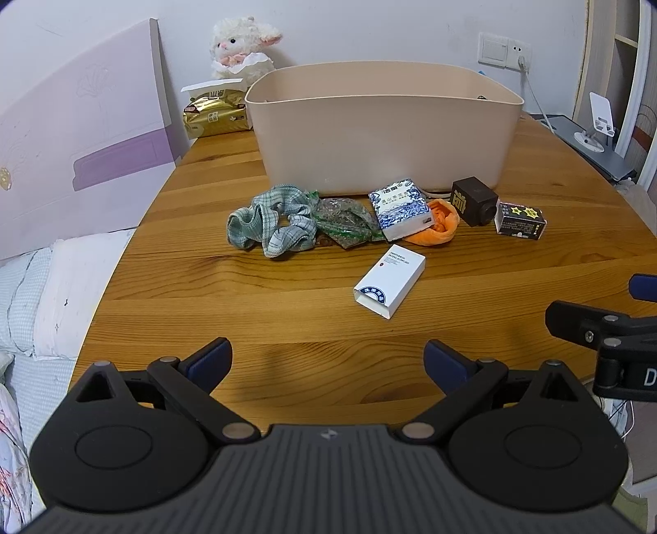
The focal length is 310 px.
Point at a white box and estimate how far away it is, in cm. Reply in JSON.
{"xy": [382, 290], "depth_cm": 22.6}
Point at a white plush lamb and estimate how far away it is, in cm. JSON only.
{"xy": [238, 43], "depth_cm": 48.3}
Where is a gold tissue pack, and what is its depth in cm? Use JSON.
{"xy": [215, 110], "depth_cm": 48.8}
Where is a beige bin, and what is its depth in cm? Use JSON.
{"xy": [352, 127], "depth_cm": 26.0}
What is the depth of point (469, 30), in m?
0.538
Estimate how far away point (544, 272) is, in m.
0.241
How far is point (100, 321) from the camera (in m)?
0.240
